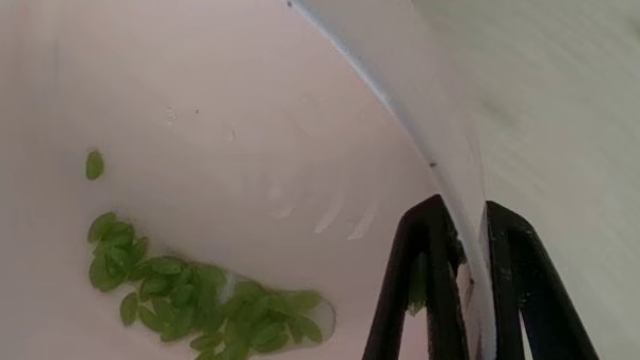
Operator: Which one is farther, camera-wise: the surface at (512, 45) or the surface at (162, 300)?
a: the surface at (512, 45) b: the surface at (162, 300)
Robot: a: the surface at (512, 45)
Operator: Which one is farther, camera-wise: the surface at (199, 299) or the surface at (621, 62)?
a: the surface at (199, 299) b: the surface at (621, 62)
Robot: b: the surface at (621, 62)
Operator: Which one is farther, camera-wise: the surface at (110, 105) or the surface at (540, 86)?
a: the surface at (110, 105) b: the surface at (540, 86)
Robot: b: the surface at (540, 86)
Operator: Can you measure the surface at (540, 86) to the surface at (512, 45)?
a: 26 millimeters b: 14 millimeters
Robot: a: 26 millimeters
